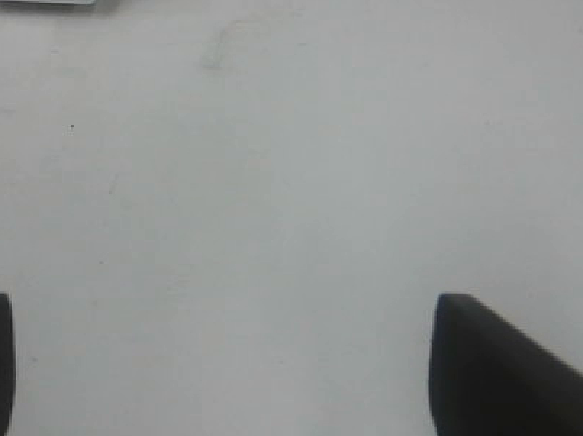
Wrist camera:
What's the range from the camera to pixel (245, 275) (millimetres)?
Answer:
Somewhere near 380 millimetres.
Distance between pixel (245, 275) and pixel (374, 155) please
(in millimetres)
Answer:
Straight line: 111 millimetres.
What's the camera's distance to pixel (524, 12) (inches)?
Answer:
I'd say 20.3 inches.
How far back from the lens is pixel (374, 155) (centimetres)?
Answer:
It's 43.1 centimetres away.
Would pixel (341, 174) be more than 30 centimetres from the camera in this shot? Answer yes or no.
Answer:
yes
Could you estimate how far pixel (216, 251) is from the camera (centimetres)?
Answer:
It's about 38.9 centimetres away.
